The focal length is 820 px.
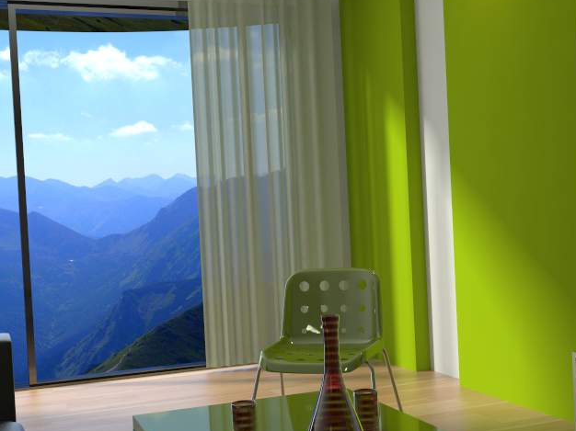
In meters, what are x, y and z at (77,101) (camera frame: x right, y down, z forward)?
(-2.89, -1.56, 11.28)

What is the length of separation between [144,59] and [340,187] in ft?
20.9

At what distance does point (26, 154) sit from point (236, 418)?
944cm

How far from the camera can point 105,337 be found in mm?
11328

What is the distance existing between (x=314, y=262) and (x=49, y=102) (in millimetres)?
6735

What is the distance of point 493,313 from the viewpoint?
4.25 meters

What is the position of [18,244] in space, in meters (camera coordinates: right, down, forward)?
(-3.62, 0.40, 11.00)

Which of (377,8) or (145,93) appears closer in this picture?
(377,8)

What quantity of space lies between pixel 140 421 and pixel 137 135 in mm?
9053

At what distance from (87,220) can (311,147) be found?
20.8ft

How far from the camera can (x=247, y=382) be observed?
4.98 m

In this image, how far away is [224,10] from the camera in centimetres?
546

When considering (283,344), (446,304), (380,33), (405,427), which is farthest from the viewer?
(380,33)

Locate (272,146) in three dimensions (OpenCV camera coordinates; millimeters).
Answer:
(-103, -470, 5581)

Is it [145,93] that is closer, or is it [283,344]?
[283,344]

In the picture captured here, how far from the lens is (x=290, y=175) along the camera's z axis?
559 centimetres

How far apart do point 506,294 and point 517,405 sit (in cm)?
56

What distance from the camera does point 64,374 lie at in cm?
1116

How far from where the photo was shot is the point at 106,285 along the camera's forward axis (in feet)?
37.2

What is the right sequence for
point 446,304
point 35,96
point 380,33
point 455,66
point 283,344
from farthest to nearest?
1. point 35,96
2. point 380,33
3. point 446,304
4. point 455,66
5. point 283,344

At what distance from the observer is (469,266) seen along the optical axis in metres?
4.45

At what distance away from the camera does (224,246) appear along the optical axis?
5410 mm

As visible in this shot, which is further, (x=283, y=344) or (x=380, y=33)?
(x=380, y=33)
